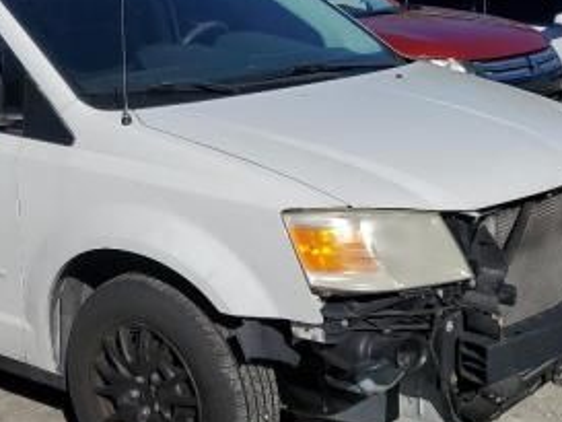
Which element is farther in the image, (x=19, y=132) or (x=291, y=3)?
(x=291, y=3)

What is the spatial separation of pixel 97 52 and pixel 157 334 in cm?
102

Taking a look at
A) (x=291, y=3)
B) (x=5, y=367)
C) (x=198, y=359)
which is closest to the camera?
(x=198, y=359)

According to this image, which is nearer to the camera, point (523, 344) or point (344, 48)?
point (523, 344)

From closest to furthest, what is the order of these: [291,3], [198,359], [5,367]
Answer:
1. [198,359]
2. [5,367]
3. [291,3]

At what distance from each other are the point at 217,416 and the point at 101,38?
4.52ft

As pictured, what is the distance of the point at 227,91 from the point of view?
362 cm

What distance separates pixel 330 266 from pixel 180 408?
2.32ft

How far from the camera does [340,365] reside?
2.97 meters

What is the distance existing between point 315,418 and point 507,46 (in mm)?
5205

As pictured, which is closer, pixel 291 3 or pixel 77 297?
pixel 77 297

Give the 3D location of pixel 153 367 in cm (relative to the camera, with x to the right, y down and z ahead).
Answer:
(-39, 48, 332)

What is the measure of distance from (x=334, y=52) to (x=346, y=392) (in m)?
1.62

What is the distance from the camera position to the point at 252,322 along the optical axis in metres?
3.09

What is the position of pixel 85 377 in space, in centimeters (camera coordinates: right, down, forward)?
(-63, 54, 347)

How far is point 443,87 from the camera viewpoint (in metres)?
4.07

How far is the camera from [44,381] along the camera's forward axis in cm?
370

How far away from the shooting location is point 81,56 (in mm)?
3595

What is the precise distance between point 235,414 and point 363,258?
597mm

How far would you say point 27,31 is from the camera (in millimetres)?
3564

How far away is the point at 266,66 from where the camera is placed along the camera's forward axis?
154 inches

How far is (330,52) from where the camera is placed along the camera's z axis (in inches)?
167

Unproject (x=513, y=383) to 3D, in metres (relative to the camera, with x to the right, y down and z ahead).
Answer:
(0.65, 0.49, 3.22)
